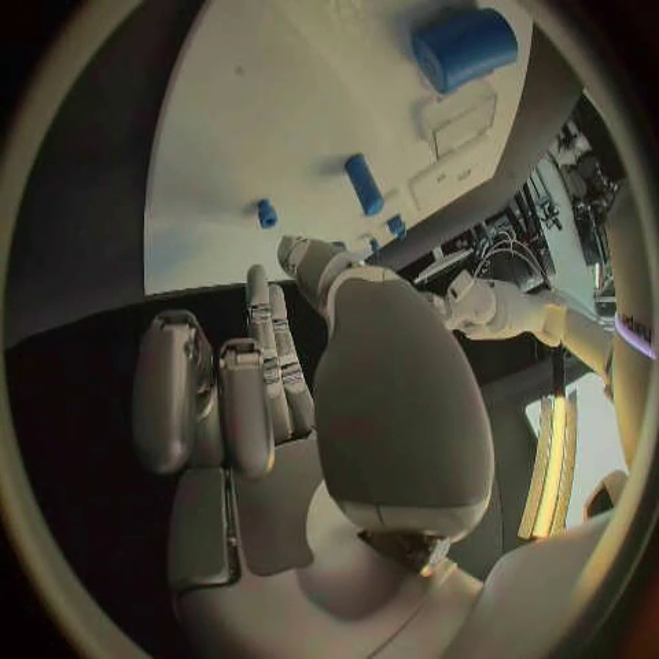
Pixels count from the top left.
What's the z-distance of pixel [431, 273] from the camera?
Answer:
150.2 cm.
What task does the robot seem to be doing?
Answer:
Handling pieces on a table
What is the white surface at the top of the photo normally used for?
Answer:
It is used as a tabletop for placing and working with things.
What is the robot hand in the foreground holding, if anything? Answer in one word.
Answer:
Nothing
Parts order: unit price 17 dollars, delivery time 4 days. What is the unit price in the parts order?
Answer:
17 dollars
